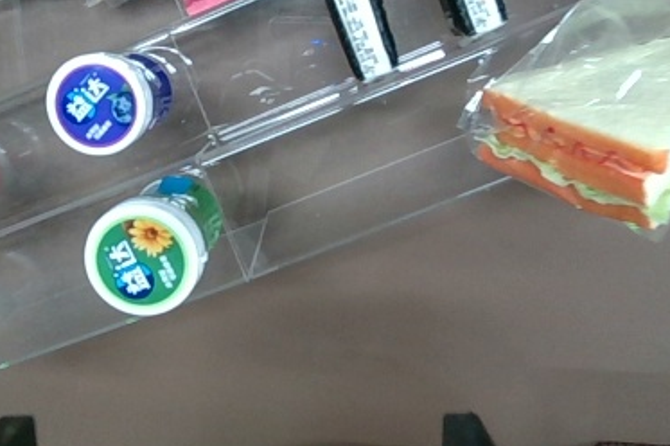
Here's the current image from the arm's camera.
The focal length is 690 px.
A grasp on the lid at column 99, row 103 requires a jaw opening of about 5.7 centimeters.
